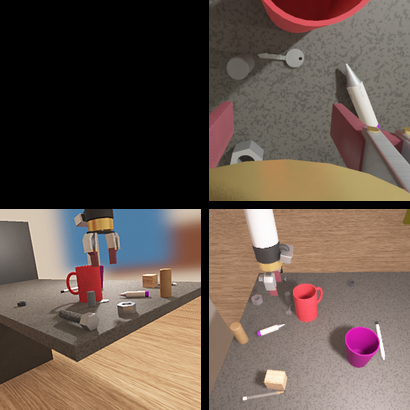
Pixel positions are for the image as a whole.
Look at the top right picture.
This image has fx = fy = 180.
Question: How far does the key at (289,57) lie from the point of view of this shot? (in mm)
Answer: 210 mm

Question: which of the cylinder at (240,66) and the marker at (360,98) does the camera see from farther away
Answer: The marker

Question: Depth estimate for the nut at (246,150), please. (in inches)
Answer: 8.8 in

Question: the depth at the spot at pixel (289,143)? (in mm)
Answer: 251 mm

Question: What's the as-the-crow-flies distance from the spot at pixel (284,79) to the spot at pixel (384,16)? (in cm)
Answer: 13.3 cm

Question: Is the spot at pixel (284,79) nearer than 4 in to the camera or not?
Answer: Nope

